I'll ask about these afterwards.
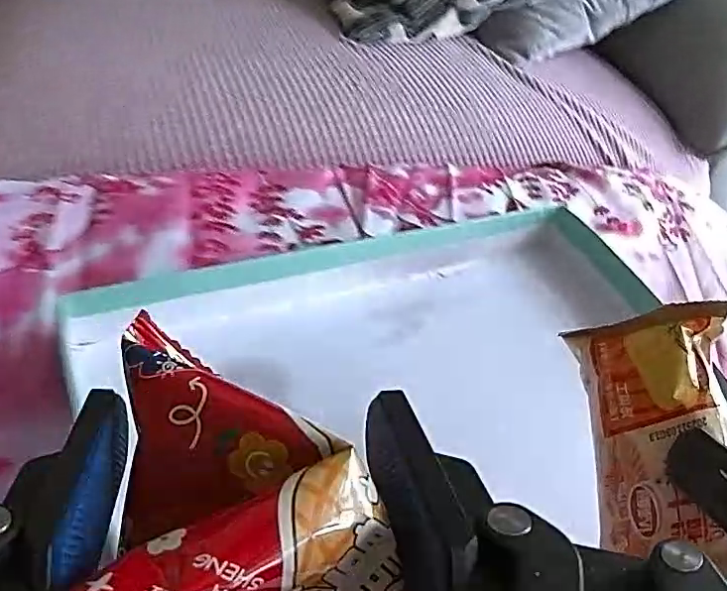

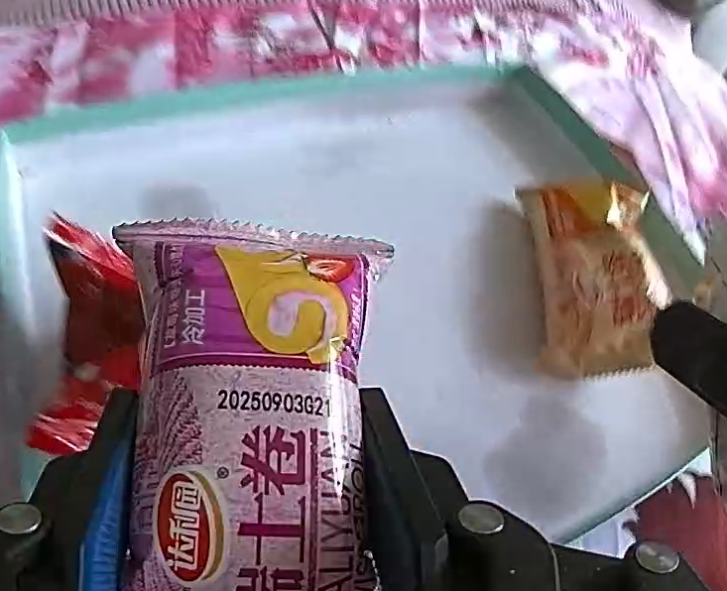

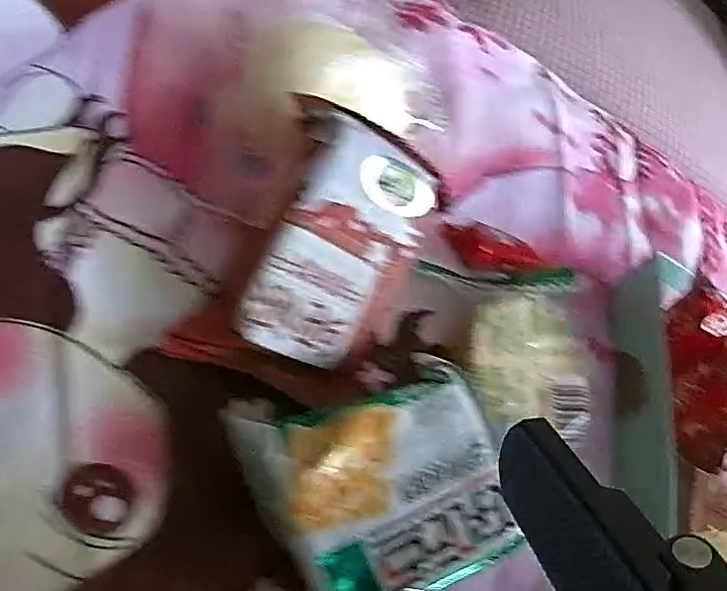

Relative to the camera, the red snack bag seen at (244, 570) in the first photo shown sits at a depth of 7.8 centimeters.
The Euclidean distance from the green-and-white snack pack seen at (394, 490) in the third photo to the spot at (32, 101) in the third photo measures 15.2 centimeters.
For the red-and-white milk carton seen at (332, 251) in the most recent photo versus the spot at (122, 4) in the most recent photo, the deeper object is the spot at (122, 4) in the most recent photo.
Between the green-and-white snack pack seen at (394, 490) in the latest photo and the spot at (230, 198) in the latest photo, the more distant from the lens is the spot at (230, 198) in the latest photo.
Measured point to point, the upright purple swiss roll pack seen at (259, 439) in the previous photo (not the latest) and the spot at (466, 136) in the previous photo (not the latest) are 26.4 centimeters apart.
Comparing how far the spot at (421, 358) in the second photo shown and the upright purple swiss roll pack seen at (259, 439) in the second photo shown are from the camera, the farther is the spot at (421, 358) in the second photo shown.
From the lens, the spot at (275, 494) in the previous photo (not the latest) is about 9.3 centimeters away.
